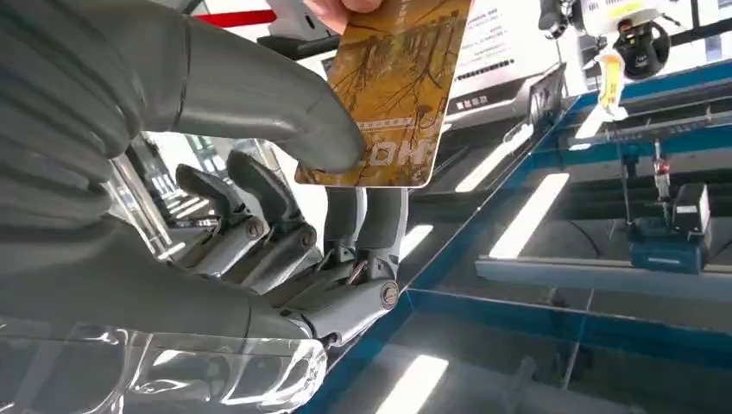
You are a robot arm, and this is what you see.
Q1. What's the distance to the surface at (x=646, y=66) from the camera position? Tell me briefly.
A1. 1.66 meters.

